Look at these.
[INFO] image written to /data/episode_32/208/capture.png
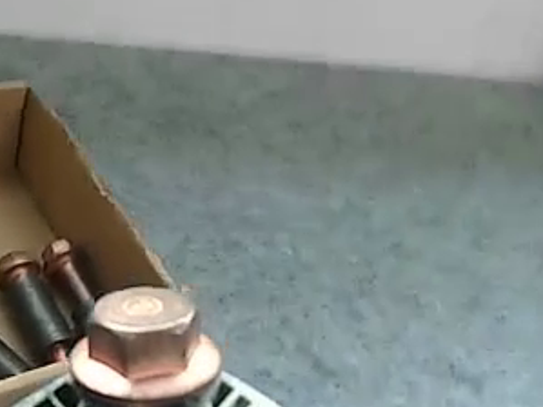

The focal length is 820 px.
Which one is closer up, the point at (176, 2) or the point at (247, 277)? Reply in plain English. Going with the point at (247, 277).
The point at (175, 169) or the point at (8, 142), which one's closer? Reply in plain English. Pretty sure it's the point at (8, 142).
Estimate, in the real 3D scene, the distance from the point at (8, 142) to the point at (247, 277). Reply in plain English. ~13.1 centimetres
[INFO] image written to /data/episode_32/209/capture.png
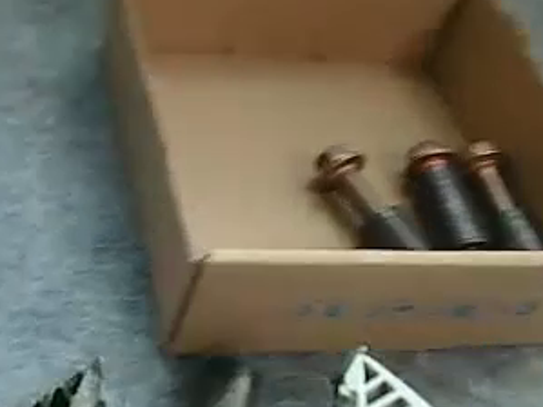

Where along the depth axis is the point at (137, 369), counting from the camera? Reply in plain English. About 24.6 centimetres from the camera.
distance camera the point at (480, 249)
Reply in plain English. The camera is 30.7 centimetres from the point at (480, 249).
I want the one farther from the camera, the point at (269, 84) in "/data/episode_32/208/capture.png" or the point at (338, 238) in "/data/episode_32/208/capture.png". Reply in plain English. I think the point at (269, 84) in "/data/episode_32/208/capture.png".
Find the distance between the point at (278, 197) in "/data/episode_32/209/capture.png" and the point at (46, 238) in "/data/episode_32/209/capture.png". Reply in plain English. They're about 8.6 centimetres apart.
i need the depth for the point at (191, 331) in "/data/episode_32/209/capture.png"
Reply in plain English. It's about 23.8 centimetres away.
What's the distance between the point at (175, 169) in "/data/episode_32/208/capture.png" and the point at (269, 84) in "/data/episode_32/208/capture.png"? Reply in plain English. Looks like 11.9 centimetres.
